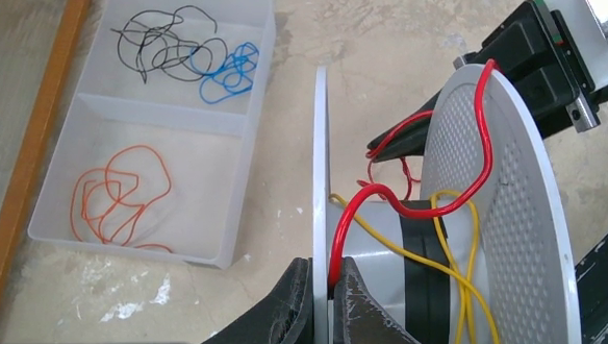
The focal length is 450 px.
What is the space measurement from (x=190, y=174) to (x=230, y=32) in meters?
0.177

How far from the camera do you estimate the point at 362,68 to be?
0.527 metres

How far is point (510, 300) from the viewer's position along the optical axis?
13.7cm

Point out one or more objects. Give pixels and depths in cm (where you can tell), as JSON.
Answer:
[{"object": "red cable", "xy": [482, 136]}, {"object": "yellow cable", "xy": [461, 280]}, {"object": "white spool", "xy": [498, 218], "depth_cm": 14.9}, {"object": "clear two-part tray", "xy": [153, 156]}, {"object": "orange cable", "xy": [117, 192]}]

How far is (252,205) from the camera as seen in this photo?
0.475 meters

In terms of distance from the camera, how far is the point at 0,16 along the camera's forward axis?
1.819 ft

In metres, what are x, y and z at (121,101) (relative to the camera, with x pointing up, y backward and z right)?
(0.068, -0.461, -0.177)

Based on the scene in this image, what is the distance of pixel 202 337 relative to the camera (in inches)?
17.01

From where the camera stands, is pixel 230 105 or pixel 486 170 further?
pixel 230 105

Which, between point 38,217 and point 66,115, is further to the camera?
point 66,115

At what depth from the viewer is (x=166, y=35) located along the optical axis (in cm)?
53.6

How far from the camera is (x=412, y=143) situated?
0.927 feet

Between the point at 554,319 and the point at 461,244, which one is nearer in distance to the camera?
the point at 554,319

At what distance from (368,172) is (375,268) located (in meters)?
0.318

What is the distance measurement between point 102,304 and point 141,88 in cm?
23.2

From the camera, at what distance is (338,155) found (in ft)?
1.611

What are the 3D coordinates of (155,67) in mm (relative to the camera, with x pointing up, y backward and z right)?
(115, -520, -163)
